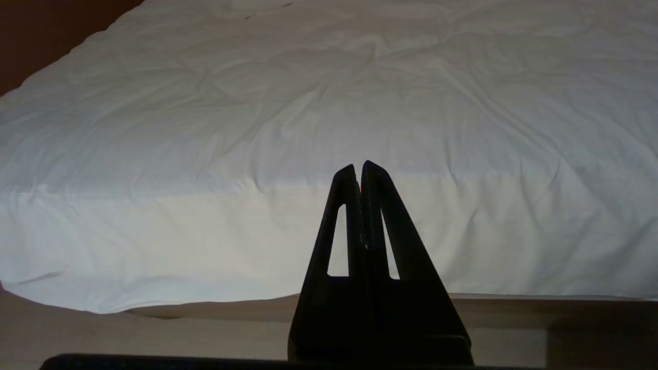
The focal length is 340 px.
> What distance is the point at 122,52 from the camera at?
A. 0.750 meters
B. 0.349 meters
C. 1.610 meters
A. 0.750 meters
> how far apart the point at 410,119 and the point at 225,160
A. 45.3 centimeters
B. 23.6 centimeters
B. 23.6 centimeters
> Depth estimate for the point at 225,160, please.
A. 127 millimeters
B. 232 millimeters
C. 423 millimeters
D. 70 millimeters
C. 423 millimeters
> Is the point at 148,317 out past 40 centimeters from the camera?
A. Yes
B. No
A. Yes
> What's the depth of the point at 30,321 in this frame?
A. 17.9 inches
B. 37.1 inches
B. 37.1 inches
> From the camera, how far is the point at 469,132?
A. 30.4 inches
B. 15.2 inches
B. 15.2 inches
